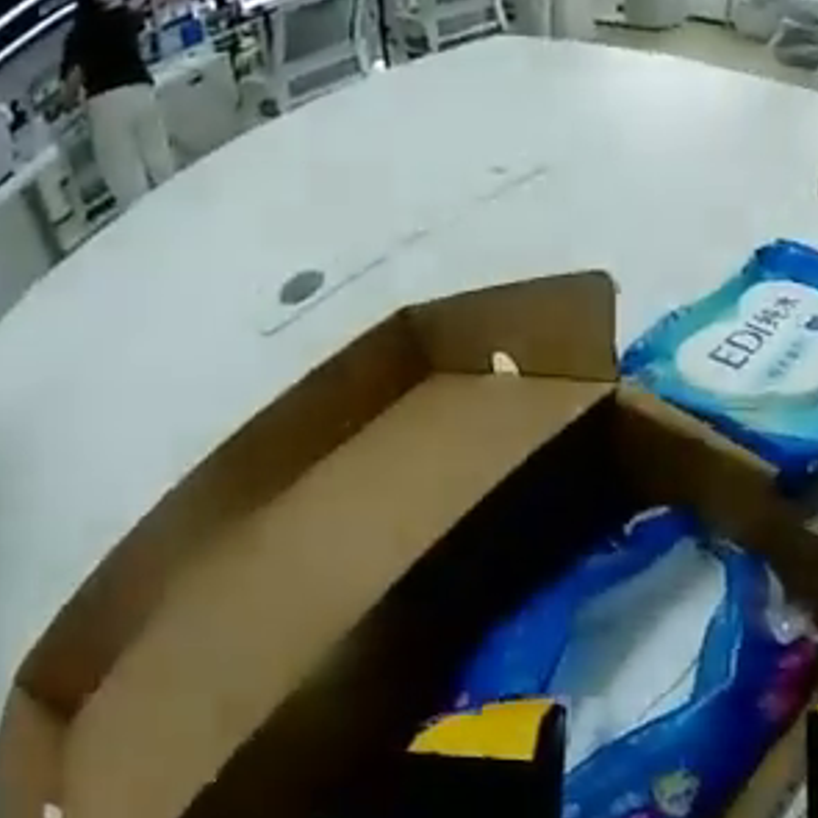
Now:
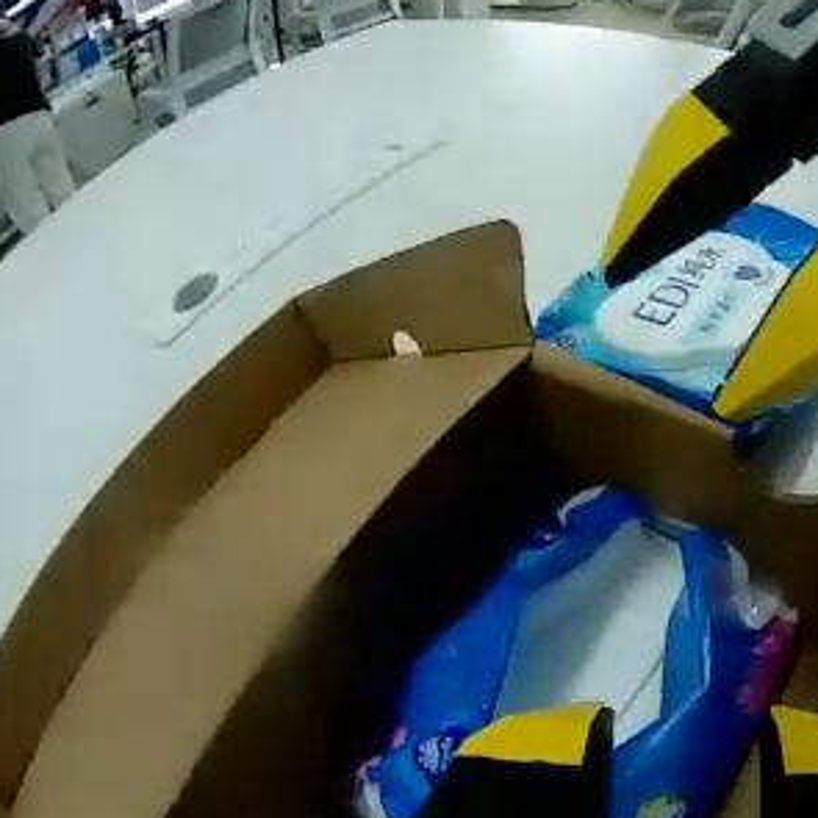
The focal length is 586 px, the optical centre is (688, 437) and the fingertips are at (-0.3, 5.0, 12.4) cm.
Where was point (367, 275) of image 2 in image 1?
[472, 298]
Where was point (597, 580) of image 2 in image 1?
[651, 587]
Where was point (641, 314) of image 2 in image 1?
[718, 356]
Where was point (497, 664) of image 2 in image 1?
[555, 648]
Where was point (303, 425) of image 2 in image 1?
[401, 425]
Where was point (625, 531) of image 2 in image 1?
[681, 547]
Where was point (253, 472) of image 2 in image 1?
[350, 461]
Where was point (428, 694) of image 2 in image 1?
[491, 667]
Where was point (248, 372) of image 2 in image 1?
[352, 372]
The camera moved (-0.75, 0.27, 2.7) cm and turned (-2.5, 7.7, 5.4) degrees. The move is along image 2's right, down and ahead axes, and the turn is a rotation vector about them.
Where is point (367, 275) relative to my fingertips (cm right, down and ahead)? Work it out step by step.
Same point in image 1: (472, 298)
Lens distortion: too large to triangulate
Depth ≈ 19.3 cm
Right of the camera ≈ -12.3 cm
Down from the camera ≈ -6.2 cm
From the fingertips = (right, down, depth) - fingertips = (-12.3, -6.2, 19.3) - (-0.3, 5.0, 12.4) = (-12.0, -11.2, 6.9) cm
If I closed now, would that point be between the fingertips? no
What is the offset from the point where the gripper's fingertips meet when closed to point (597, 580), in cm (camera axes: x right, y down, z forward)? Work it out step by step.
Same point in image 1: (651, 587)
Lens distortion: too large to triangulate
Depth ≈ 15.7 cm
Right of the camera ≈ -2.5 cm
Down from the camera ≈ 4.0 cm
From the fingertips = (right, down, depth) - fingertips = (-2.5, 4.0, 15.7) - (-0.3, 5.0, 12.4) = (-2.2, -1.0, 3.3) cm
If I closed now, would that point be between the fingertips? no
